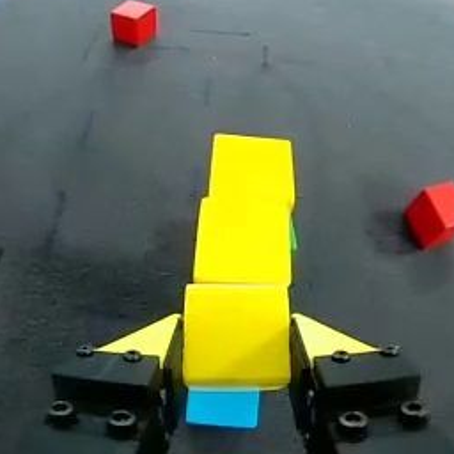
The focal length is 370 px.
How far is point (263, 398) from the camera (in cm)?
16.6
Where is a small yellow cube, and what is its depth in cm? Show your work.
Location: (243, 245)
Opposite edges: (198, 239), (290, 243)
Apparent size = √((290 - 198)² + (243 - 239)²) = 92 px
Actual size ≈ 3.0 cm
Depth = focal length · actual size / apparent size = 370 · 3.0 / 92 = 12.1 cm
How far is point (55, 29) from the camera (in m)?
0.33
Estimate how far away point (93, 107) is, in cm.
27.0
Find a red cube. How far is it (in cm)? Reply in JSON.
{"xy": [137, 18], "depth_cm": 29.7}
